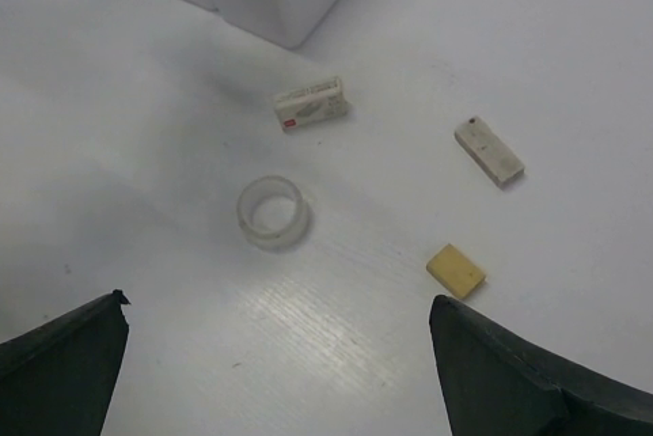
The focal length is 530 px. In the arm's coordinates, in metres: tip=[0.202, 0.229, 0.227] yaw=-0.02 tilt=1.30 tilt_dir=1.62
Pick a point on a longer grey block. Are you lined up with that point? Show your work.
Longer grey block: pixel (489, 151)
Where the gripper would land if lowered straight down: (365, 403)
Offset right in the image ≈ 0.095 m
Offset up in the image ≈ 0.167 m
Image right, in the arm's axes = (cos(yaw), sin(yaw)) = (cos(-0.02), sin(-0.02)) = (1.000, -0.020)
Image up, in the arm's axes = (-sin(yaw), cos(yaw)) = (0.020, 1.000)
Move = offset right × image right + offset up × image up = 0.095 × (1.000, -0.020) + 0.167 × (0.020, 1.000) = (0.098, 0.165) m
New position = tip + move = (0.202, 0.229) + (0.098, 0.165) = (0.300, 0.394) m
Length of the move = √(0.098² + 0.165²) = 0.192 m
Lined up (within 0.02 m)? 0.192 ≥ 0.02, so no
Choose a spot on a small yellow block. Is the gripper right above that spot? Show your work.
Small yellow block: pixel (455, 270)
Where the gripper would land if lowered straight down: (365, 403)
Offset right in the image ≈ 0.062 m
Offset up in the image ≈ 0.080 m
Image right, in the arm's axes = (cos(yaw), sin(yaw)) = (cos(-0.02), sin(-0.02)) = (1.000, -0.020)
Image up, in the arm's axes = (-sin(yaw), cos(yaw)) = (0.020, 1.000)
Move = offset right × image right + offset up × image up = 0.062 × (1.000, -0.020) + 0.080 × (0.020, 1.000) = (0.064, 0.079) m
New position = tip + move = (0.202, 0.229) + (0.064, 0.079) = (0.266, 0.308) m
Length of the move = √(0.064² + 0.079²) = 0.102 m
Lined up (within 0.02 m)? 0.102 ≥ 0.02, so no
